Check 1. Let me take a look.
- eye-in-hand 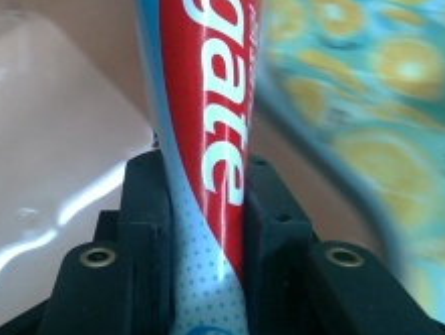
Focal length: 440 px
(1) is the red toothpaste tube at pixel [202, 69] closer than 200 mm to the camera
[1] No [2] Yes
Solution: [2]
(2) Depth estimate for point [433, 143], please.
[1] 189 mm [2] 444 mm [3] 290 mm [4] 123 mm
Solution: [3]
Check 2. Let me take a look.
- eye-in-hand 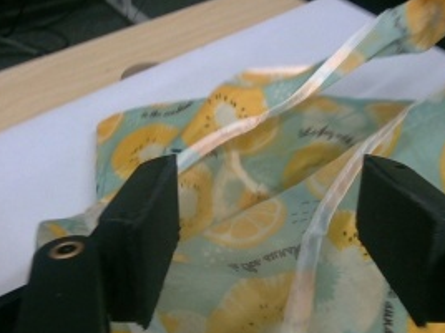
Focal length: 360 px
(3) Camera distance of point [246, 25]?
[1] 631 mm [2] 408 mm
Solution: [2]
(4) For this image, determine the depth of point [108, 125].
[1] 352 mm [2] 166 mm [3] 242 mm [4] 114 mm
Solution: [3]
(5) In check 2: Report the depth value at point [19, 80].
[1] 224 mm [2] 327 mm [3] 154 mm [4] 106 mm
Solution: [2]
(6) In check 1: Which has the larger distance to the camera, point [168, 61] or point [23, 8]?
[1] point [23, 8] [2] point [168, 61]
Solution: [1]
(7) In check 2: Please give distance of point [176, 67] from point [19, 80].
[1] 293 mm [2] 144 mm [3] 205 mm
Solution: [2]
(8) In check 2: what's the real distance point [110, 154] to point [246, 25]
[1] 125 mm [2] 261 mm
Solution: [2]
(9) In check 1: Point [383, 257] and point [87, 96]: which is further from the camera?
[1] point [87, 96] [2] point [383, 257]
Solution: [1]
